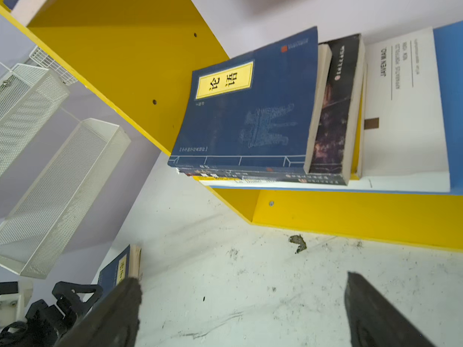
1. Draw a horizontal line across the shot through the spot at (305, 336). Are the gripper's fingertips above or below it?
Above
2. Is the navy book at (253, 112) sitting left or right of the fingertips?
Right
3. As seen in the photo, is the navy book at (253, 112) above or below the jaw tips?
Above
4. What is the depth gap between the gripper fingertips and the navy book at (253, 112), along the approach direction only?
187 millimeters
